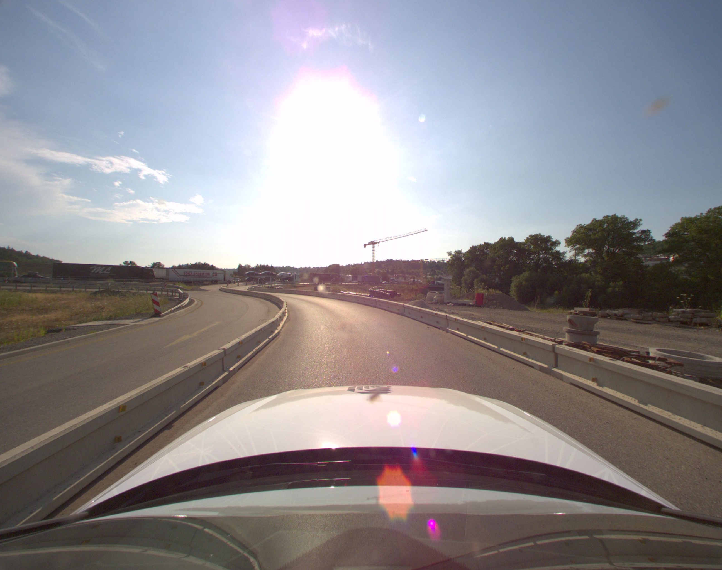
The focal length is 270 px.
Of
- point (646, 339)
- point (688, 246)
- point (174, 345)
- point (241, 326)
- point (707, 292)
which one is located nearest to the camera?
point (174, 345)

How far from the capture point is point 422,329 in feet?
28.1

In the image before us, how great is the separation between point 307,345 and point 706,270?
116 metres

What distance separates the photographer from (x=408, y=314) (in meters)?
11.5

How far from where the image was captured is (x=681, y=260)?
78.0 metres

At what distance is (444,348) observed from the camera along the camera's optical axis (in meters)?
6.17

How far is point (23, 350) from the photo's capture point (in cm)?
636

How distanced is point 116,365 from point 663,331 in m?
14.7

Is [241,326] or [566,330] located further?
[241,326]

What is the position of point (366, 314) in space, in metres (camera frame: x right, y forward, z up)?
(0.00, 13.11, -1.48)

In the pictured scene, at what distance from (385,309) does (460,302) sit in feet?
32.2

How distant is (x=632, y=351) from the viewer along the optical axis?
5399 mm

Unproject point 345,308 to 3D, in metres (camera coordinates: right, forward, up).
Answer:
(-1.20, 15.99, -1.46)

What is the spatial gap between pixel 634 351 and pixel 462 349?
3016 mm

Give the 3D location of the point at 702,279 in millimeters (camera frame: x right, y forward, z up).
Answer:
(91937, 73880, 1165)

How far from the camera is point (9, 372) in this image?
5041 millimetres

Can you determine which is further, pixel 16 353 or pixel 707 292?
pixel 707 292

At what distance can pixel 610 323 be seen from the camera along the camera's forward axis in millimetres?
10196

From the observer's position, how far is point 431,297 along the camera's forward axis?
25.5m

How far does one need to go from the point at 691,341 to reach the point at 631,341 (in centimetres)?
140

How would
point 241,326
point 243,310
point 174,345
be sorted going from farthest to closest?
1. point 243,310
2. point 241,326
3. point 174,345

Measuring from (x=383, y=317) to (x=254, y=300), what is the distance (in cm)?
1781

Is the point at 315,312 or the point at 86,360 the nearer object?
the point at 86,360
